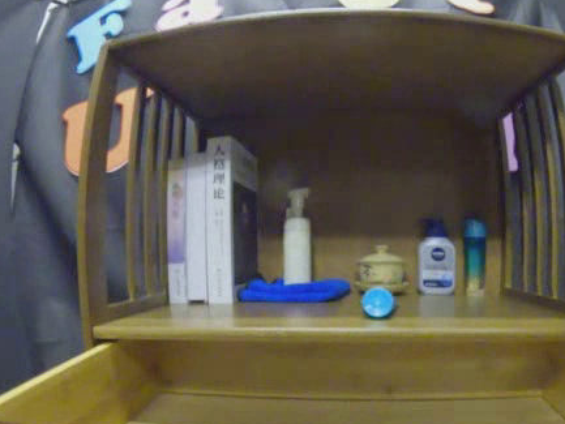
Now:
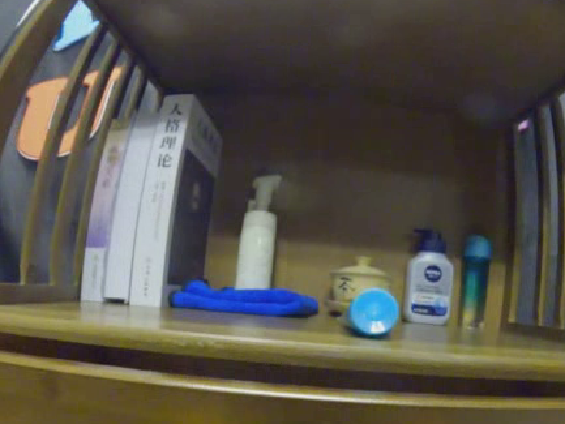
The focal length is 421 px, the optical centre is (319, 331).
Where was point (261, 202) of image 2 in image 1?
[296, 211]
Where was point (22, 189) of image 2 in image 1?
[76, 202]
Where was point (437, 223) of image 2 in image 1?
[441, 210]
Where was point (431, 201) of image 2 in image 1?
[435, 191]
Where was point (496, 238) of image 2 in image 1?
[490, 218]
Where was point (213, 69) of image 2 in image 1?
[238, 103]
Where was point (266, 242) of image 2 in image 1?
[304, 242]
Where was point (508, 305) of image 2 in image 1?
[504, 274]
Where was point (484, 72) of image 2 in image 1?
[462, 86]
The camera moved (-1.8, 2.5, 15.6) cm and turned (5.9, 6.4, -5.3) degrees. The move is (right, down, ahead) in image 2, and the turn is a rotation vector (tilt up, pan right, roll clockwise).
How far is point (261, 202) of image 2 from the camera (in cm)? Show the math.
In image 1: (296, 211)
Lens distortion: too large to triangulate
Depth by eye ≈ 50.9 cm
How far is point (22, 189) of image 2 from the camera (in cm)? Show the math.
In image 1: (76, 202)
Lens distortion: too large to triangulate
Depth by eye ≈ 77.0 cm
